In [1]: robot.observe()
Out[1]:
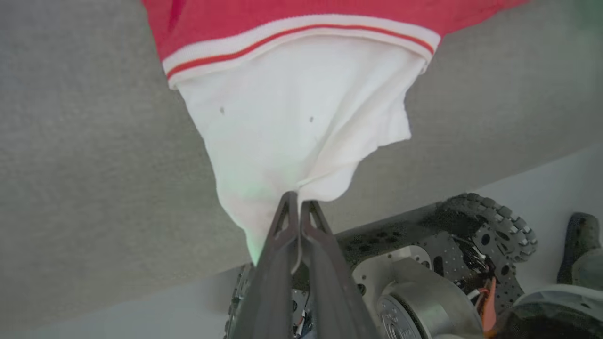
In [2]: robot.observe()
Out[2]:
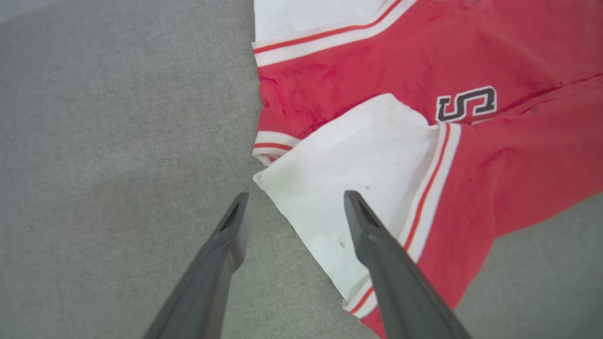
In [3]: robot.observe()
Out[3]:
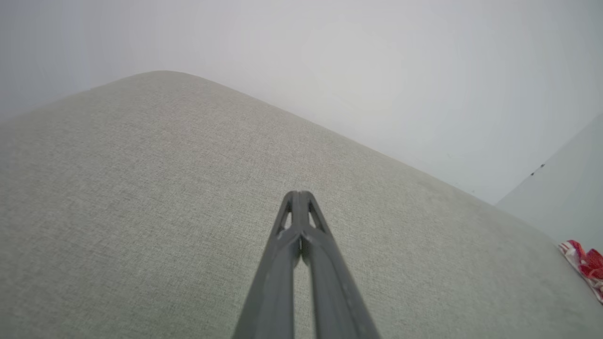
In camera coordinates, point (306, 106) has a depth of 641 millimetres.
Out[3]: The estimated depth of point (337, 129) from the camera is 669 millimetres.
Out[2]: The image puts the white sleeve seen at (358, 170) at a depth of 174 millimetres.
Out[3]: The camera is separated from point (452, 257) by 280 millimetres.
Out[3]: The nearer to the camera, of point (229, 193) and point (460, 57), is point (229, 193).
